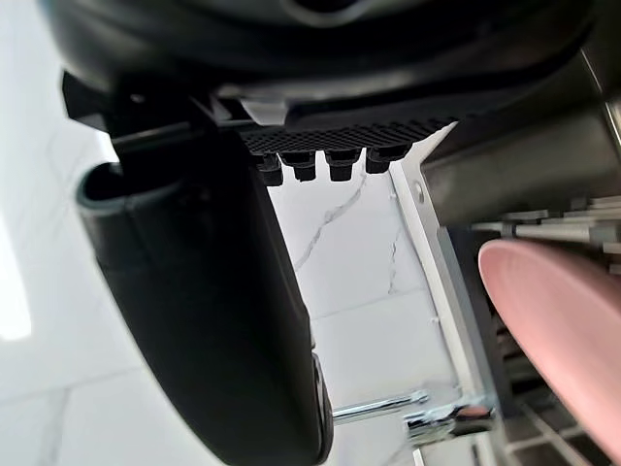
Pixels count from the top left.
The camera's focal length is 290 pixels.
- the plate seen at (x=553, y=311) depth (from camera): 24 cm
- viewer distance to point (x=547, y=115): 23 cm
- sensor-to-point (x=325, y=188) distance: 48 cm
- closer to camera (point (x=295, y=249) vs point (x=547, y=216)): point (x=547, y=216)
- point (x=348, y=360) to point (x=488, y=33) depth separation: 43 cm
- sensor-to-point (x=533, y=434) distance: 28 cm
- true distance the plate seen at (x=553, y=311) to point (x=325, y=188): 33 cm
